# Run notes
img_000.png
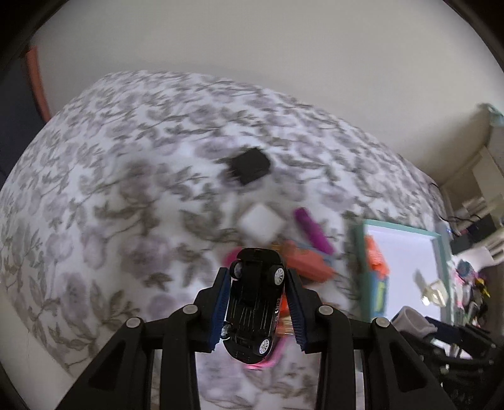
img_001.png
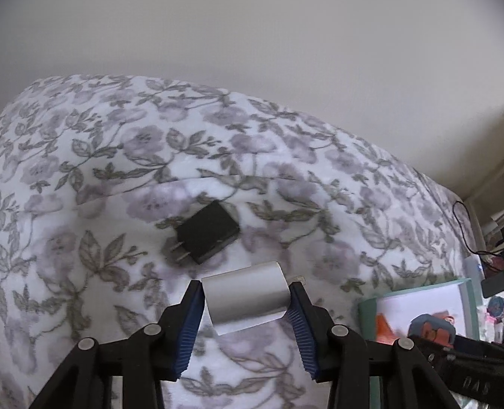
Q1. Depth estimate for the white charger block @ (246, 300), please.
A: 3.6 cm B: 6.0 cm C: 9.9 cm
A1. C

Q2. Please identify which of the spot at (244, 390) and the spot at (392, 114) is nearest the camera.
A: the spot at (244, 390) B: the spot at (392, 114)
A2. A

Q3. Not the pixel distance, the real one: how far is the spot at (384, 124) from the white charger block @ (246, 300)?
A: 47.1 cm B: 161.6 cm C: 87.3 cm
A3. A

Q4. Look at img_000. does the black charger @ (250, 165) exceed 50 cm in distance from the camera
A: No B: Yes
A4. A

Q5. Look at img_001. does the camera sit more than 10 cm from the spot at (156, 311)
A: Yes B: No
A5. A

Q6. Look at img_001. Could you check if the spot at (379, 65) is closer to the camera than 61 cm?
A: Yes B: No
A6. A

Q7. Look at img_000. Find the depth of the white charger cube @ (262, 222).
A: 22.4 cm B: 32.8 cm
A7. A

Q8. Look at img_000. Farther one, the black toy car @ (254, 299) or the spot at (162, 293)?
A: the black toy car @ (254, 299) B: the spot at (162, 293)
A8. B

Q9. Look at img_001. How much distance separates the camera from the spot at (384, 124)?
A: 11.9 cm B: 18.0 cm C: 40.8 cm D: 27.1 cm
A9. C

